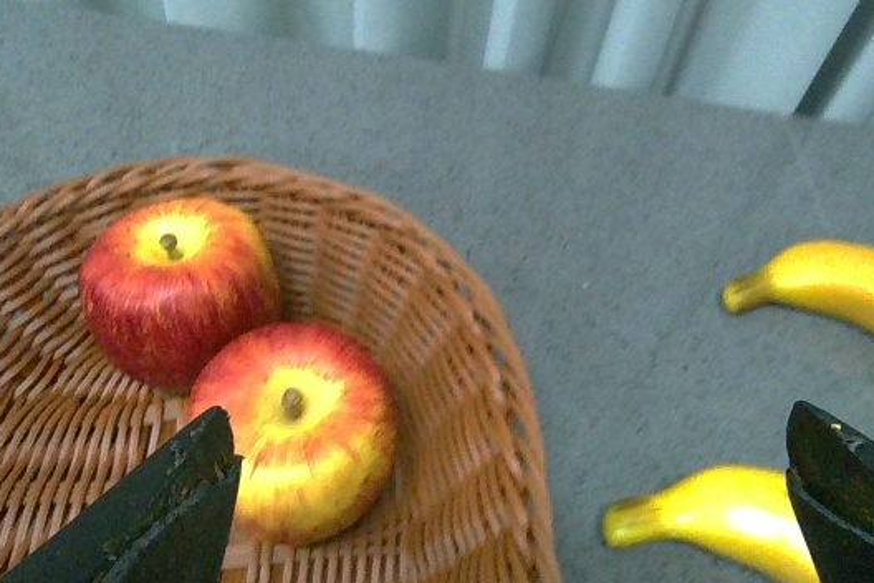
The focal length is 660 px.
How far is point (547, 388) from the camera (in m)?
0.31
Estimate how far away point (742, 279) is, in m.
0.35
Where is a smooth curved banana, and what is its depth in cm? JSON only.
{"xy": [730, 509], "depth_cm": 25.0}
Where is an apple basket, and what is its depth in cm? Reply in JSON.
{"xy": [25, 421], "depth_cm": 26.0}
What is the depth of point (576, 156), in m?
0.43
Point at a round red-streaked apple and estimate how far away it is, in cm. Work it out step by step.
Location: (303, 393)
Edge pixels: (260, 329), (342, 528)
Apparent size = √((342 - 260)² + (528 - 329)²) = 215 px
Actual size ≈ 7.0 cm
Depth = focal length · actual size / apparent size = 660 · 7.0 / 215 = 21.5 cm
